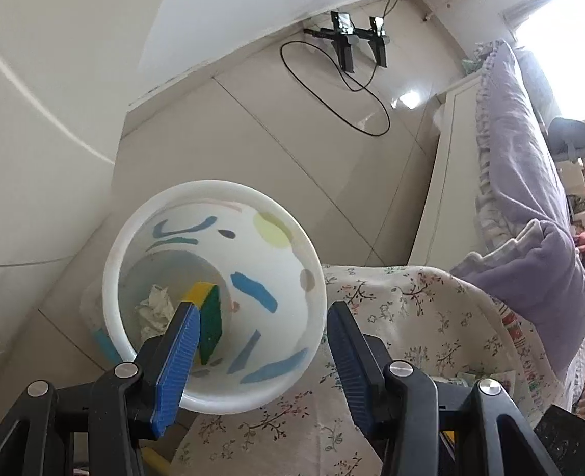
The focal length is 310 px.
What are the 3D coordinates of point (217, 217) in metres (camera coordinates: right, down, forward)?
(-0.074, -0.021, 0.304)

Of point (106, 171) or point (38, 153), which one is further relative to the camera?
point (106, 171)

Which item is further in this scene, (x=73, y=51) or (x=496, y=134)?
(x=496, y=134)

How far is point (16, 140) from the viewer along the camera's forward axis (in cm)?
9.8

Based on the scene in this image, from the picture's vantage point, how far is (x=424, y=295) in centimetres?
36.2

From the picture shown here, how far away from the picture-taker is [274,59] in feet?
2.593

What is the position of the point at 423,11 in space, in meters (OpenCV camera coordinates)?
(1.251, -2.029, 2.128)

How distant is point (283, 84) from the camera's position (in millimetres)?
786

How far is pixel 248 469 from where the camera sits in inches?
8.73

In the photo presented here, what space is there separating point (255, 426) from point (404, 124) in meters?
1.176

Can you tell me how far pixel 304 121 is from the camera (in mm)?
797

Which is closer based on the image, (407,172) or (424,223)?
(424,223)

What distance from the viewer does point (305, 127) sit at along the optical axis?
795mm

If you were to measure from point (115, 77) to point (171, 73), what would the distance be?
394mm

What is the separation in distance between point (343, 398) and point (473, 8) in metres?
3.151

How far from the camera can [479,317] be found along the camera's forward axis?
0.357 metres

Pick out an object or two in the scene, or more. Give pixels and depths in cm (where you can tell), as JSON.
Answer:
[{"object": "crumpled paper ball", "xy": [155, 310]}, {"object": "tiled floor", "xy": [254, 141], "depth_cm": 68.7}, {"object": "yellow-and-green sponge", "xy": [209, 317]}, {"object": "flowered cloth", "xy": [381, 334]}]

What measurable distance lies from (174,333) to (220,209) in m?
0.208
